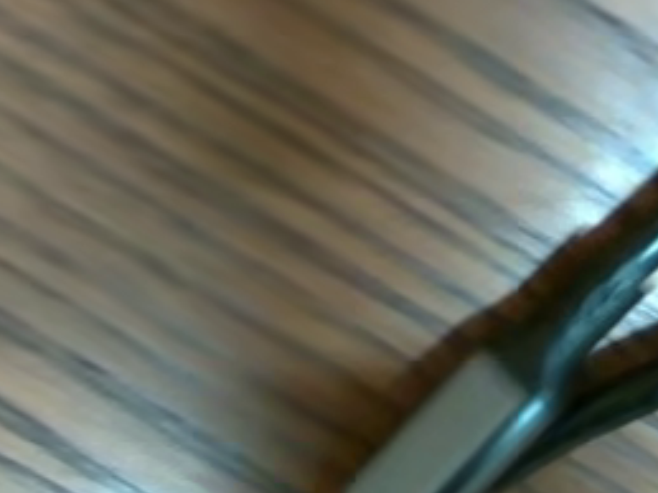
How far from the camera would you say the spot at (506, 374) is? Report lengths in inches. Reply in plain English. The spot at (506, 374) lies at roughly 3.2 in from the camera.
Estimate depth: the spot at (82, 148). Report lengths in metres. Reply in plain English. The camera is separated from the spot at (82, 148) by 0.085 m.
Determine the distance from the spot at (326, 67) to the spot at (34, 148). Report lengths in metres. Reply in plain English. The segment joining the spot at (326, 67) and the spot at (34, 148) has a length of 0.031 m.
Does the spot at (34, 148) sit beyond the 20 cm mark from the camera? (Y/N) N.
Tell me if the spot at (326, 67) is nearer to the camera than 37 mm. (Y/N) N.
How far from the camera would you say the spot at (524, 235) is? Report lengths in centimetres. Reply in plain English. The range from the camera to the spot at (524, 235) is 8.3 cm.
